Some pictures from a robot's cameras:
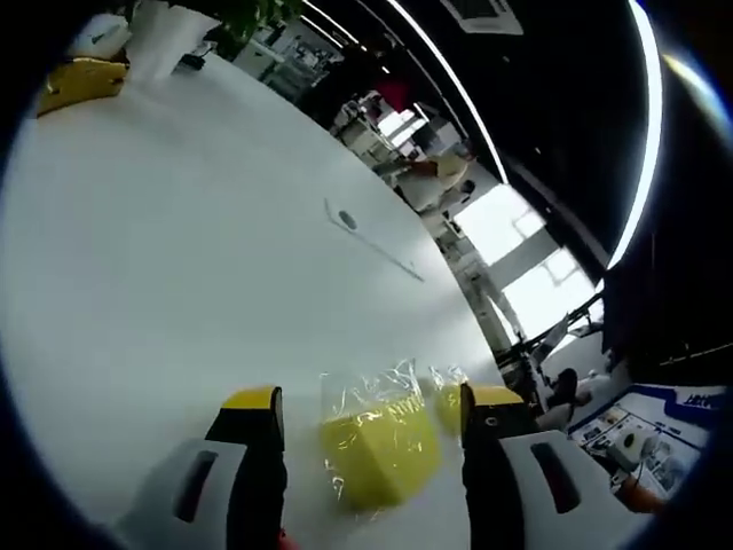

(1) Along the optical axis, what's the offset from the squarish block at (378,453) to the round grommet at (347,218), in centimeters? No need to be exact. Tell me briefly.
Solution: By about 29 centimeters.
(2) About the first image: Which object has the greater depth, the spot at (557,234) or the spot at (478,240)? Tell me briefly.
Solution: It would be the spot at (478,240).
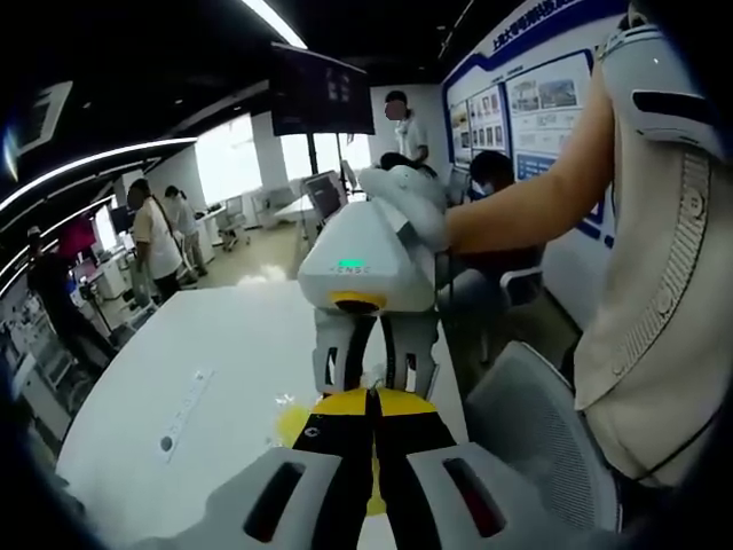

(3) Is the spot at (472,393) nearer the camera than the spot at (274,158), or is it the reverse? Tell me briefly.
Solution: The spot at (472,393).
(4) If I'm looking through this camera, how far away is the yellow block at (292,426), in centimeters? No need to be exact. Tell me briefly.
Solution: I'd say 33 centimeters.
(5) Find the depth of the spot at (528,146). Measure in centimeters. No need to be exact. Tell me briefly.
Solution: The depth is 155 centimeters.
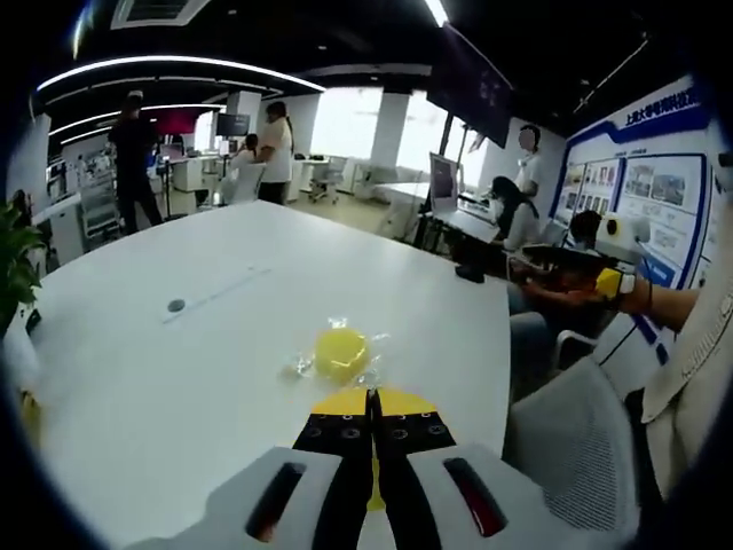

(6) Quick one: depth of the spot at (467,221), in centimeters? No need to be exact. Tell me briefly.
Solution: I'd say 96 centimeters.
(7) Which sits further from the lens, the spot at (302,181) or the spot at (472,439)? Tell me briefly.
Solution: It would be the spot at (302,181).
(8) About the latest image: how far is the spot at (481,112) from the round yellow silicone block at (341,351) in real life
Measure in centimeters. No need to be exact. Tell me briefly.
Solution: Roughly 100 centimeters in a straight line.
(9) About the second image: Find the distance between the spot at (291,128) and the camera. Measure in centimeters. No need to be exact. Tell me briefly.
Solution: It's about 64 centimeters away.
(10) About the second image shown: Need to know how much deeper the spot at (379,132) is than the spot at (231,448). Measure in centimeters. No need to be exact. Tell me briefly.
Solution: About 375 centimeters further away.
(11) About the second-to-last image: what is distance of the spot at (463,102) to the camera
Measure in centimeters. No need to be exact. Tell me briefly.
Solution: It's 270 centimeters away.
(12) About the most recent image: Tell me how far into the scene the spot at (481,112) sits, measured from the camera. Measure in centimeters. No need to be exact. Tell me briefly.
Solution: Approximately 75 centimeters.
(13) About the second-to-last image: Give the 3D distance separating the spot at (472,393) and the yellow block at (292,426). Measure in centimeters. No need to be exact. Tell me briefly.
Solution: About 31 centimeters.
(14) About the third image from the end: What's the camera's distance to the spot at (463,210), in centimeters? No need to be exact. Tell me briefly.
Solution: Its depth is about 568 centimeters.
